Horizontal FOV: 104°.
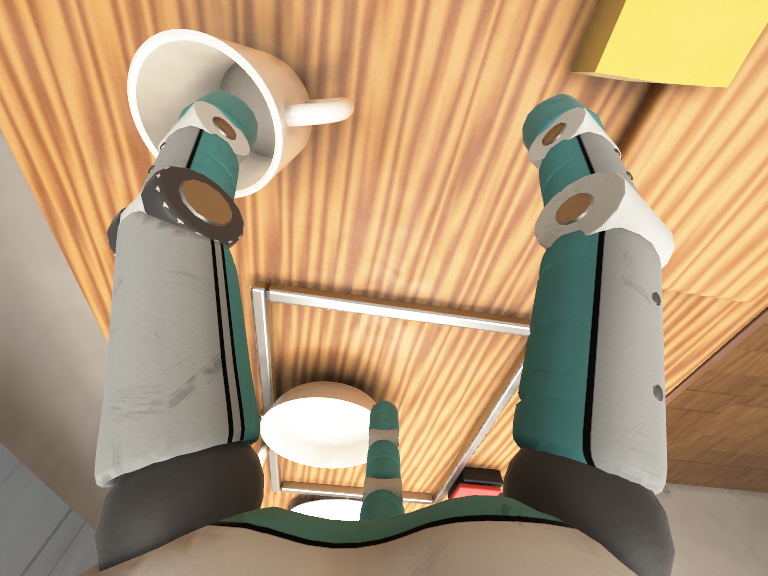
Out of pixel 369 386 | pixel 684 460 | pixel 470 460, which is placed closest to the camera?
pixel 369 386

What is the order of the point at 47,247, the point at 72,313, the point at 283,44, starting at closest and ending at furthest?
the point at 283,44, the point at 47,247, the point at 72,313

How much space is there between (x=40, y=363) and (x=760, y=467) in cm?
441.8

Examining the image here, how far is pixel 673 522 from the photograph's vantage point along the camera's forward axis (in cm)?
227.5

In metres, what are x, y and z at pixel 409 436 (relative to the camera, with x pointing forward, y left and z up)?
(0.516, -0.044, -0.257)

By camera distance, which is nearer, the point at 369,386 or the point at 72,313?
the point at 369,386

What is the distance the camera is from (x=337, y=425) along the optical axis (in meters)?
0.48

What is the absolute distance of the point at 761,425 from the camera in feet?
6.65

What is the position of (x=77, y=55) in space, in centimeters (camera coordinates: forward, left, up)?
(22.2, 22.8, 17.3)

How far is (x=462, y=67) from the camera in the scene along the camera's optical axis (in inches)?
8.81

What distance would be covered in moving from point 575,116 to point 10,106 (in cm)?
40.1

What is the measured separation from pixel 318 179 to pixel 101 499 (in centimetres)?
171.3

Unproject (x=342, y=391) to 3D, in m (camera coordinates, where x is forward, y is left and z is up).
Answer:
(0.385, 0.054, -0.134)

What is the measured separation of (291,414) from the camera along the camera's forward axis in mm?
455

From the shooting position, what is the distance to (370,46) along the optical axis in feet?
0.71

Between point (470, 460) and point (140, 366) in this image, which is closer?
point (140, 366)

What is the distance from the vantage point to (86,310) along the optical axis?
1.01m

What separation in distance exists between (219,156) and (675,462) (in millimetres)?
3515

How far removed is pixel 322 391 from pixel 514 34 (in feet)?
1.28

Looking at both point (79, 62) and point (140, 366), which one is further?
point (79, 62)

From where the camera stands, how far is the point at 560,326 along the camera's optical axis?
4.7cm

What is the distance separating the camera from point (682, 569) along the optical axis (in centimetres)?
203.5

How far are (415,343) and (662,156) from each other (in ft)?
0.97
